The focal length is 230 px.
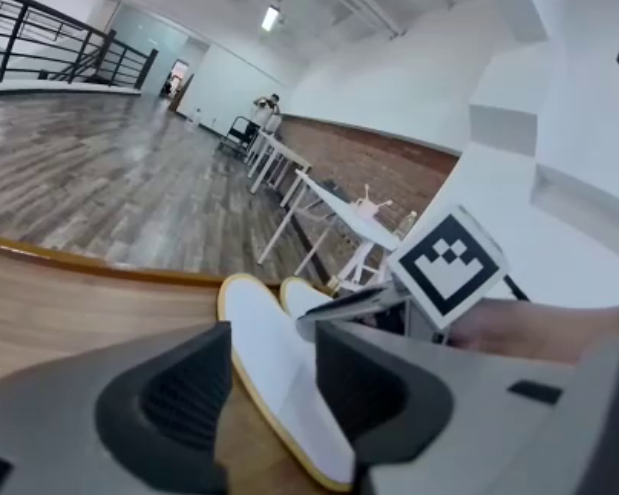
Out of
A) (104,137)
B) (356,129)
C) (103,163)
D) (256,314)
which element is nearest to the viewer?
(256,314)

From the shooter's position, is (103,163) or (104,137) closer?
(103,163)

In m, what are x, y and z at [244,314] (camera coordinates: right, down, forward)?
(-0.078, 0.085, 0.277)

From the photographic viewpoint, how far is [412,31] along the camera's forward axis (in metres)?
1.870

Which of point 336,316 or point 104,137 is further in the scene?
point 104,137

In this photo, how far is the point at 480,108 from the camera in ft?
3.171

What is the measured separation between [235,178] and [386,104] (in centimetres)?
223.6

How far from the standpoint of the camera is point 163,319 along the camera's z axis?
0.211 metres

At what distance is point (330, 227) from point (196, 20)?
5622 mm

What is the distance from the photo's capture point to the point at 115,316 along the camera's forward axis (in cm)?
17.4

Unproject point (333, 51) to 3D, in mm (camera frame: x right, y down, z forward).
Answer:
(614, -3985, 3745)

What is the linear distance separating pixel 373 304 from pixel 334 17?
15.125 feet

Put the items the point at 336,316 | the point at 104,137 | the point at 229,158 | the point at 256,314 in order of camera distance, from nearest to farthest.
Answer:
the point at 336,316 → the point at 256,314 → the point at 104,137 → the point at 229,158

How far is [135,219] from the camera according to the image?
1.188 meters

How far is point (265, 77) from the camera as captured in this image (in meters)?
4.304

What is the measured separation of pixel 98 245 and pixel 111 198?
49.1cm

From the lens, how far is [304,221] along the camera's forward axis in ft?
9.079

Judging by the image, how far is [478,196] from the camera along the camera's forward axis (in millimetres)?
1088

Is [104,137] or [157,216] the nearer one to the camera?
[157,216]

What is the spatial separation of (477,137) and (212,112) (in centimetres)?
517.7

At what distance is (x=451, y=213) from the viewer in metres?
0.153

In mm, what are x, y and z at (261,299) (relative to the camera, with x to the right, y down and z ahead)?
(-66, 73, 316)

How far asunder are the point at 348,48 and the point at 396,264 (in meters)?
4.646
